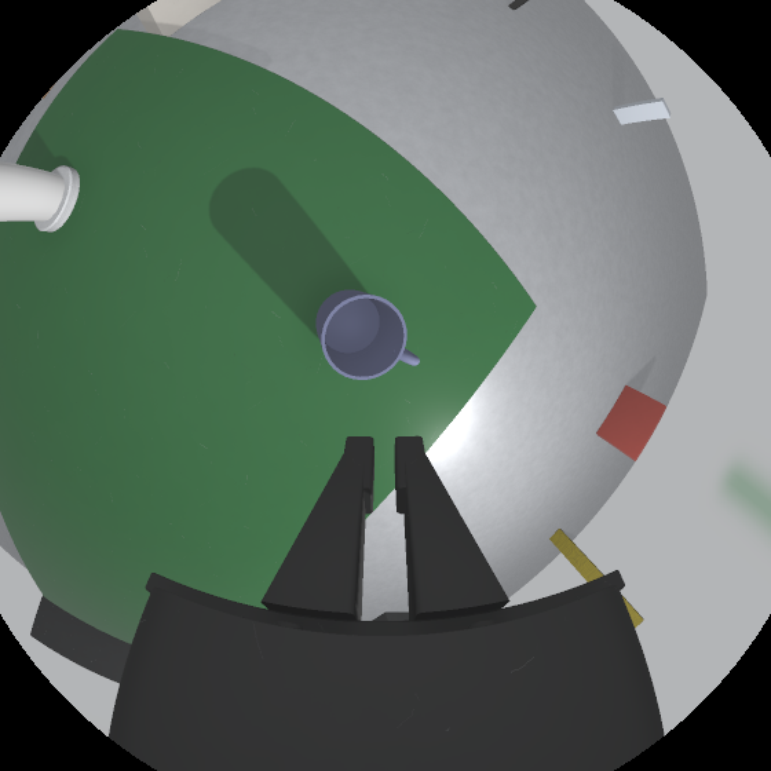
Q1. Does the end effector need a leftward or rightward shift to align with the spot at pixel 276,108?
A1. left

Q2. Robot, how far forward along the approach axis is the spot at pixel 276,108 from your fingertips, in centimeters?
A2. 23.7 centimeters

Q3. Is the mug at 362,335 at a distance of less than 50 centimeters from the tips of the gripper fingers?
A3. yes

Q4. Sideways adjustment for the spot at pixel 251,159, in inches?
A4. left 5.6 inches

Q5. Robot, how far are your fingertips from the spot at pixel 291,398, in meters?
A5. 0.256 meters

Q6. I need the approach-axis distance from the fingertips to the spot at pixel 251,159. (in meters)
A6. 0.223 meters

